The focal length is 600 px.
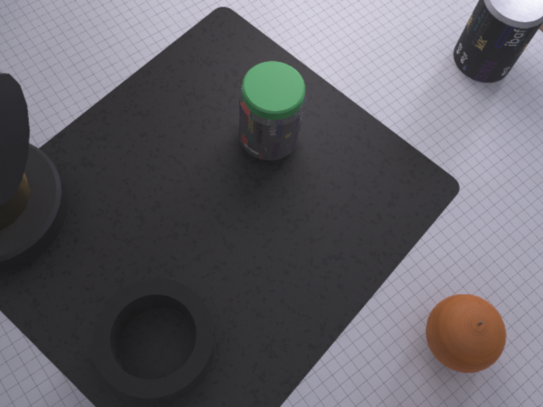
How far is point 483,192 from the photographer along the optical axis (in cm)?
67.7

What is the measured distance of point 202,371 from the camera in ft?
1.777

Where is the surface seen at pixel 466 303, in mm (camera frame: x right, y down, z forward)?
(181, 93, 557)

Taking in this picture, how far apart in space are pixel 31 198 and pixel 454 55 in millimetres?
517

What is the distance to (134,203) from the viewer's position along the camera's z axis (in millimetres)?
647

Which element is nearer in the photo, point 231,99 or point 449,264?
point 449,264

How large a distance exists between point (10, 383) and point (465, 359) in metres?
0.418

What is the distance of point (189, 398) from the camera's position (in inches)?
22.40

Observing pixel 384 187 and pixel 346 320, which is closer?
pixel 346 320

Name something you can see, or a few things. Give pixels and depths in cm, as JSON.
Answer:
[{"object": "jar", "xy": [271, 110], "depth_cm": 58.9}, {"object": "can", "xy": [497, 37], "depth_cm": 66.5}]

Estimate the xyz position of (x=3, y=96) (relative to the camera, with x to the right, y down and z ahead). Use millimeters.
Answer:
(-212, -85, 487)

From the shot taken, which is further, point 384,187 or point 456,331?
point 384,187

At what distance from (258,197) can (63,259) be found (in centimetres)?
21.0

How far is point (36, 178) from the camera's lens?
614 millimetres

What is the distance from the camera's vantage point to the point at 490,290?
0.630m

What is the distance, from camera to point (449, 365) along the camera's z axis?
560mm

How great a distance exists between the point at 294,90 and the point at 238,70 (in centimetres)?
14.7

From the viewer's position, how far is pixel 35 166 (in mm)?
619
